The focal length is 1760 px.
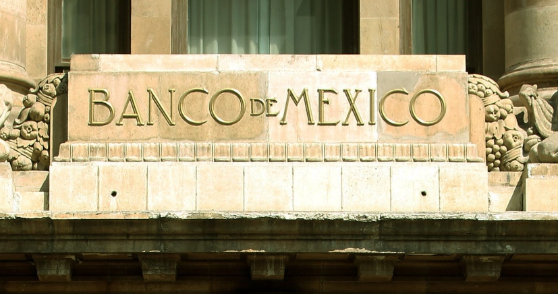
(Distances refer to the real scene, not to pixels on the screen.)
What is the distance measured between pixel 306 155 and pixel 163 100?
1.90 meters

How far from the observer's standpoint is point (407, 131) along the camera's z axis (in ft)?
70.1

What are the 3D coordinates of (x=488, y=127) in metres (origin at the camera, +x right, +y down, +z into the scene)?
(2.62, -0.25, 22.03)

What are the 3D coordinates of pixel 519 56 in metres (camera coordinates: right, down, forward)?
(3.36, -1.26, 24.48)

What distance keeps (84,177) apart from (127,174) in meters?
0.53

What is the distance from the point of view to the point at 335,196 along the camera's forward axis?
20954 millimetres

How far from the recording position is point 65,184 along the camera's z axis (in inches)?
826

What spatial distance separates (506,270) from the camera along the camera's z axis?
2078 cm

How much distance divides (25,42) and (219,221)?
6.60m

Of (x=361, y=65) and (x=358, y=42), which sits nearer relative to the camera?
(x=361, y=65)

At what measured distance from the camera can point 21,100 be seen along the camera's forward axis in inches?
928

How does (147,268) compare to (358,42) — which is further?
(358,42)

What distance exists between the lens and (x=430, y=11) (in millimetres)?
26415

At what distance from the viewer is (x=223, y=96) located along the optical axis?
21499 millimetres

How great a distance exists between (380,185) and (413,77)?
1508 millimetres

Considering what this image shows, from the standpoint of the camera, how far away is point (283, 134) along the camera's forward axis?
21343 millimetres

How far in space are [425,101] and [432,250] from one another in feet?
7.75

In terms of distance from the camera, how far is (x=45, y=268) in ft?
66.5

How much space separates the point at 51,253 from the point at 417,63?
512 centimetres

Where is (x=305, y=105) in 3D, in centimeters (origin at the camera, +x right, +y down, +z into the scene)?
(33, -51, 2145)
